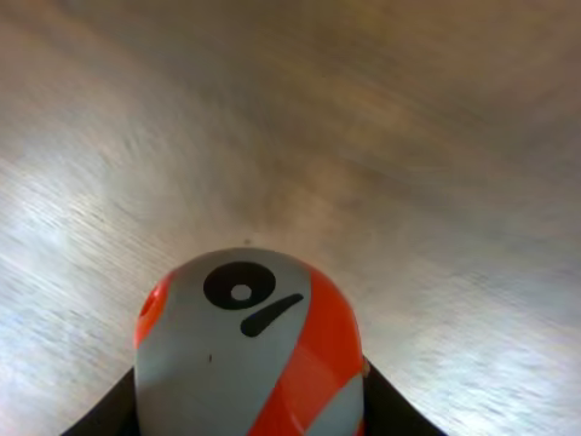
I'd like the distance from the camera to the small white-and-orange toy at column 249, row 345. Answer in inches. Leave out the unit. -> 2.6
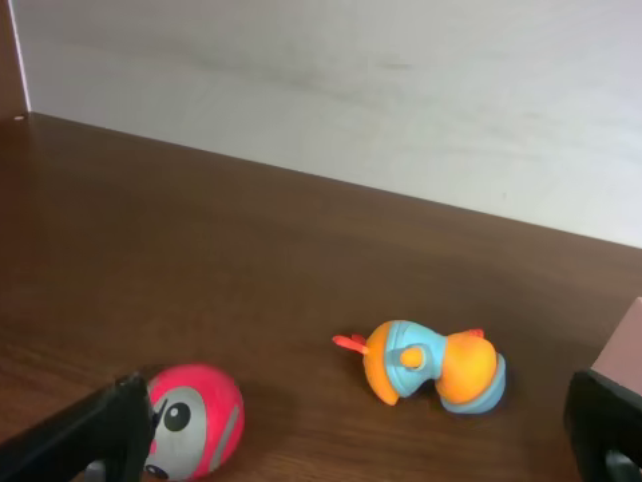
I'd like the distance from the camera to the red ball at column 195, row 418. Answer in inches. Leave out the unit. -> 8.5
